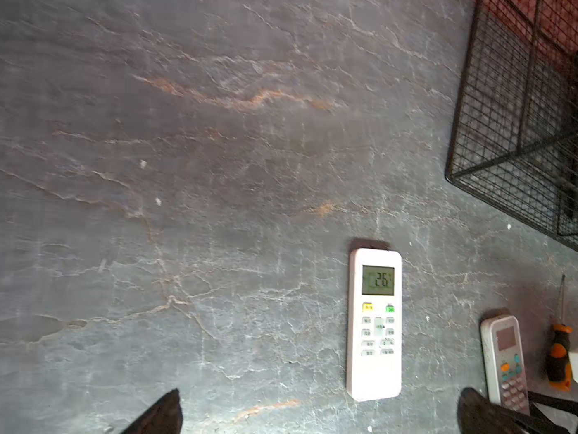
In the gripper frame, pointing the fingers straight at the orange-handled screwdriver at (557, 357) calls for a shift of 32.1 centimetres to the right and 20.1 centimetres down.
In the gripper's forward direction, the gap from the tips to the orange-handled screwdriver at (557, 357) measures 20.4 centimetres.
